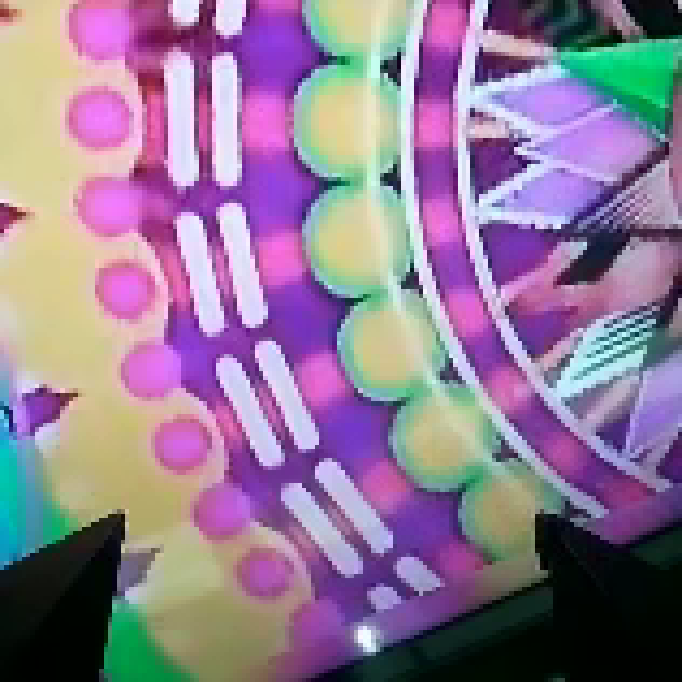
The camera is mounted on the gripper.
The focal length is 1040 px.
1. the depth at the spot at <114, 334>?
30.9 cm
2. Work out how far the spot at <377, 571> is from the camera's viewpoint.
33.7 cm
3. i need the depth for the spot at <580, 274>
33.1 cm
4. Looking at this photo, what's the depth of the spot at <118, 649>?
32.7 cm
5. i need the depth for the spot at <433, 338>
32.6 cm
6. Depth estimate for the spot at <356, 533>, please.
33.3 cm
